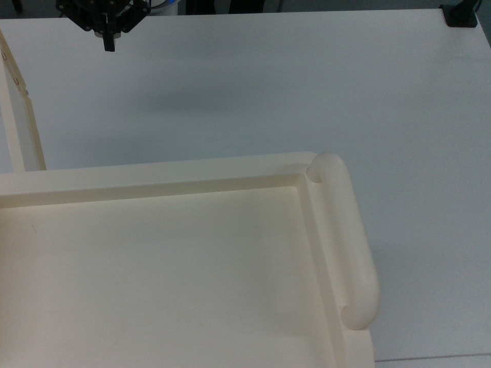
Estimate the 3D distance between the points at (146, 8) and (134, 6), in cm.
1.8
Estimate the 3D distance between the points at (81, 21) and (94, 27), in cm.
2.4
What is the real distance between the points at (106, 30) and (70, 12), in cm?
5.9
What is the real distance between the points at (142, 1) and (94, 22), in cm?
7.3
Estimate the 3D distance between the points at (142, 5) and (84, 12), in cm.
9.2
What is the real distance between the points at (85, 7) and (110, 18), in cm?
3.5
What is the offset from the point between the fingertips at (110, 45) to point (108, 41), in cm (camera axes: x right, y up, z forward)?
-0.1, 0.1, -1.5
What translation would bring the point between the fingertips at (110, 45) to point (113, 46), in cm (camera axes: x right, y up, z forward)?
0.7, -0.6, -1.3
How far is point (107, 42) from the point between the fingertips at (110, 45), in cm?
1.7
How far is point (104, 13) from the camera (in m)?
0.619
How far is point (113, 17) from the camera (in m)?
0.618
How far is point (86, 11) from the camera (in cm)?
64.1
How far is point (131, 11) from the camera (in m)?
0.627
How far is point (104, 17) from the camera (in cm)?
65.1
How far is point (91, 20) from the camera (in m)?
0.642
